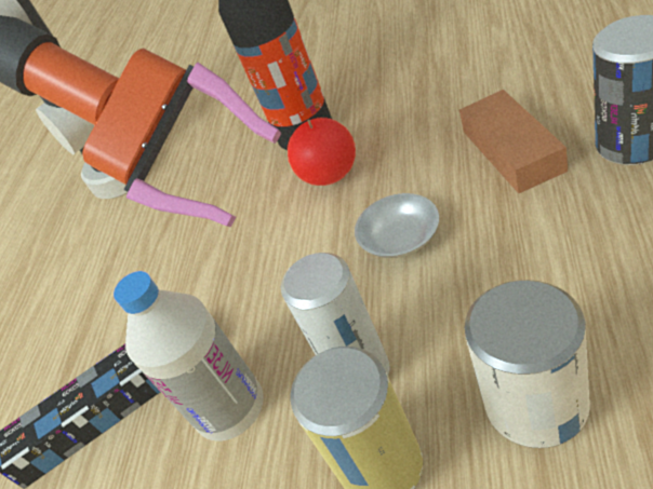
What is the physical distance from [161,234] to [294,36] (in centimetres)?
28.1

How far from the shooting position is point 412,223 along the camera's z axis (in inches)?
26.42

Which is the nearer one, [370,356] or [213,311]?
[370,356]

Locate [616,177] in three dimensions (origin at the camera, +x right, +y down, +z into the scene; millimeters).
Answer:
(272, -63, 637)

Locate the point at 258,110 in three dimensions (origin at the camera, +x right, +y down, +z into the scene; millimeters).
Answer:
(-94, -186, 913)

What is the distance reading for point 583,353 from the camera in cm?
42.7

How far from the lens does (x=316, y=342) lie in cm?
50.3

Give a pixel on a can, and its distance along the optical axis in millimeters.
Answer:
(330,306), 469 millimeters

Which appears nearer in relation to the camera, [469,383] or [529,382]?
[529,382]

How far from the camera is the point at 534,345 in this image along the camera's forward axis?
0.42 meters

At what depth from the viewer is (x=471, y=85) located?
0.80 meters

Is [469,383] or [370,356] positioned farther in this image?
[469,383]

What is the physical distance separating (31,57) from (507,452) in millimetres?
475

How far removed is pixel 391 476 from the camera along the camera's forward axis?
458mm

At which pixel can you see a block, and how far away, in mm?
(514,140), 667 mm

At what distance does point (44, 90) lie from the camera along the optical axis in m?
0.52

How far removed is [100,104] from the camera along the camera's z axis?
0.51m

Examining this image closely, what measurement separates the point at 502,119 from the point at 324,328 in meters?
0.34

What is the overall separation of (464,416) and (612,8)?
56.6 centimetres
